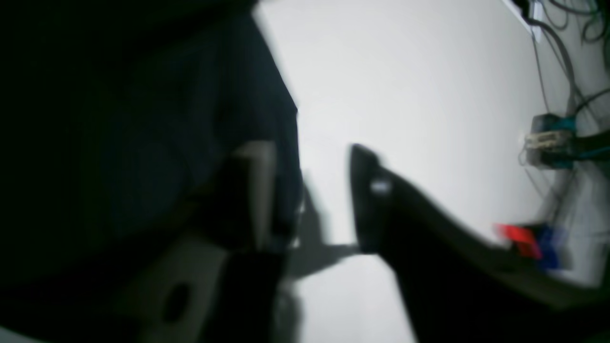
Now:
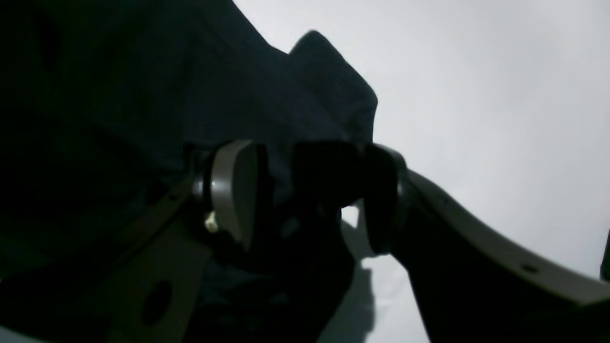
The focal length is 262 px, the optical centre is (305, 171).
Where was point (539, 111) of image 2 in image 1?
[411, 165]
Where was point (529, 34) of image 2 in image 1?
[386, 116]
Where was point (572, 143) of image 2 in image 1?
[440, 179]
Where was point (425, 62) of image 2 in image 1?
[321, 159]
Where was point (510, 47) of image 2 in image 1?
[377, 129]
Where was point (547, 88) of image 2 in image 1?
[410, 148]
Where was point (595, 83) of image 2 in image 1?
[439, 133]
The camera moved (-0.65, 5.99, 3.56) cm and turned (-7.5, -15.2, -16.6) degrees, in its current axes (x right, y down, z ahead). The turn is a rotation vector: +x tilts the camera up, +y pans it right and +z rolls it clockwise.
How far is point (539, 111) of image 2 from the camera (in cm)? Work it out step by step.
Same point in image 1: (411, 165)
Lens distortion: small
Corrected for the turn = (411, 165) rotated by (7.5, 15.2, 16.6) degrees = (506, 174)
Disparity in y = 174 - 111 = 63 px
Pixels from centre = 174 - 171 = 3 px
Depth = (focal length * move down - pixels from centre * move ahead) / disparity = (262 * 5.99 - 3 * 3.56) / 63 = (1569.38 - 10.68) / 63 = 1558.7 / 63 = 24.7 cm
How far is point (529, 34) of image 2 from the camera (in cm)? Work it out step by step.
Same point in image 1: (386, 116)
Lens distortion: small
Corrected for the turn = (386, 116) rotated by (7.5, 15.2, 16.6) degrees = (496, 110)
Disparity in y = 110 - 34 = 76 px
Pixels from centre = 110 - 171 = -61 px
Depth = (focal length * move down - pixels from centre * move ahead) / disparity = (262 * 5.99 - (-61) * 3.56) / 76 = (1569.38 - (-217.16)) / 76 = 1786.54 / 76 = 23.5 cm
